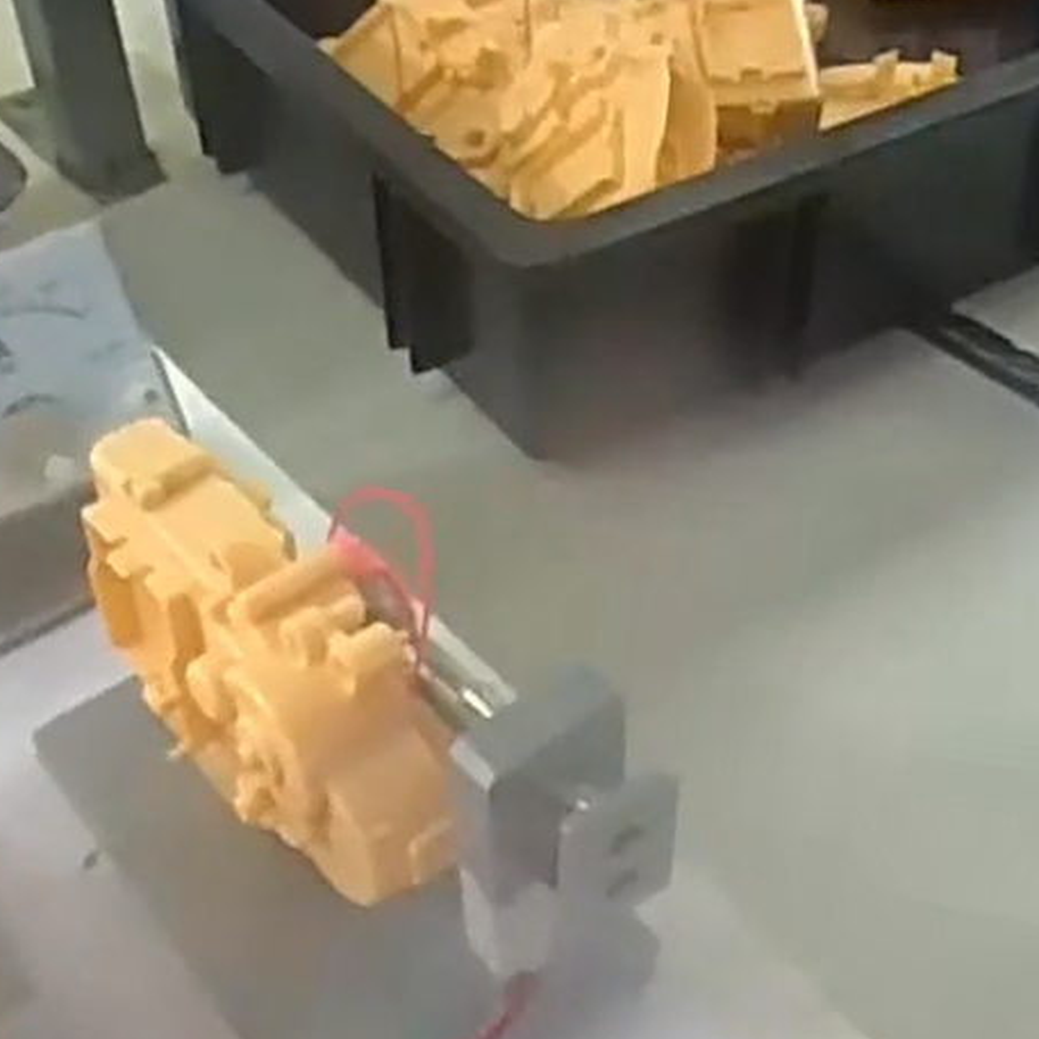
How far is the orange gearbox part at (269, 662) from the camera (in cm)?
29.8
